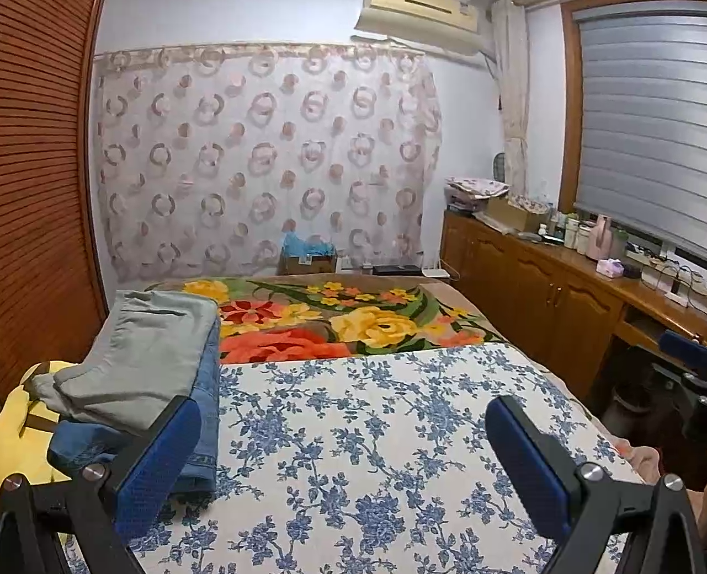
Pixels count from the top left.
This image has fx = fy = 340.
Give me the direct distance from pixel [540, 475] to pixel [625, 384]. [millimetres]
I get 1837 mm.
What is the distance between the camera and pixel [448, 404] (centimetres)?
Looks like 42.9 cm.
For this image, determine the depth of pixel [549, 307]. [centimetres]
It's roughly 153.5 cm from the lens.
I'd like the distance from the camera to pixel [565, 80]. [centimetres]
I'd say 154.6 cm.
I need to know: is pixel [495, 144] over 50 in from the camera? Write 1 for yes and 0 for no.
1
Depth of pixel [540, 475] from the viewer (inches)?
Depth: 2.7 in.
